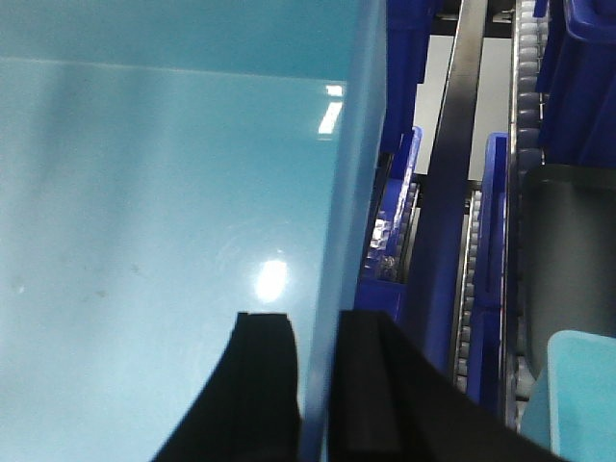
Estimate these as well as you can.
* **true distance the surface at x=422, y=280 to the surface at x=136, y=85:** 11.2 inches.
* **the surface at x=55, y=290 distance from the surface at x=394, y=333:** 7.0 inches.
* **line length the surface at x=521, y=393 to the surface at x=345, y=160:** 14.7 inches.
